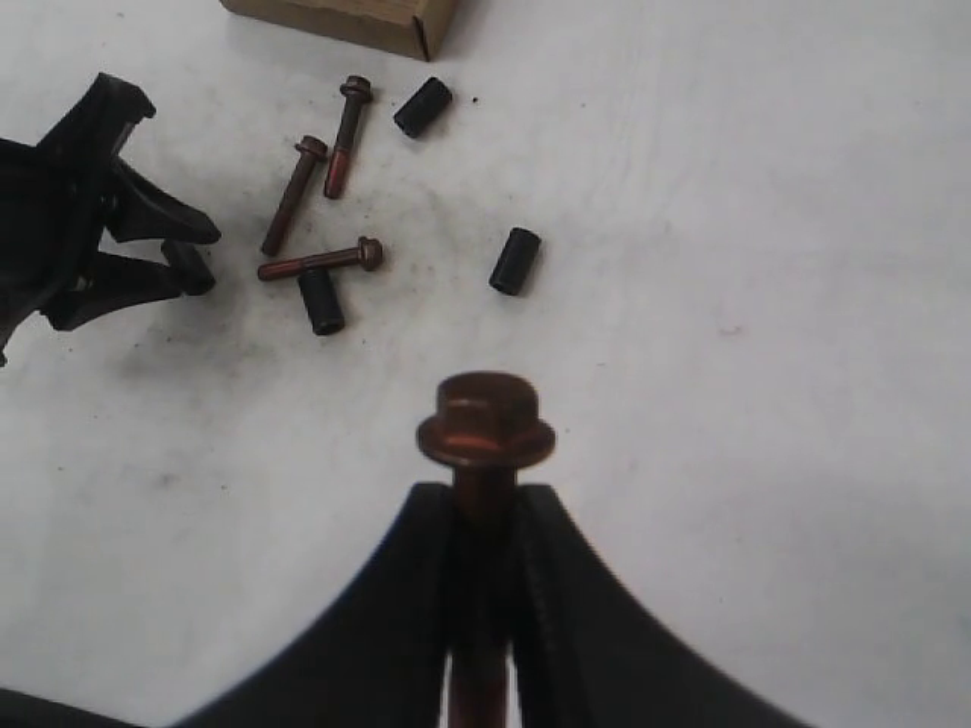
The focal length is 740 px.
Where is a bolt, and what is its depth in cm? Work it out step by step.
Location: (311, 150)
Edge pixels: (262, 249), (316, 139)
Size in pixels = sqrt((316 - 262)**2 + (249 - 139)**2) = 123 px
Physical size ~ 7.2 cm
Distance = focal length * physical size / size in pixels = 740 * 7.2 / 123 = 43.3 cm
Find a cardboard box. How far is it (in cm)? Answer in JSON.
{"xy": [399, 26], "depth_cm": 42.4}
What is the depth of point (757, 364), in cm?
37.6
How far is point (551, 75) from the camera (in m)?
0.438
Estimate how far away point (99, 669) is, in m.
0.391
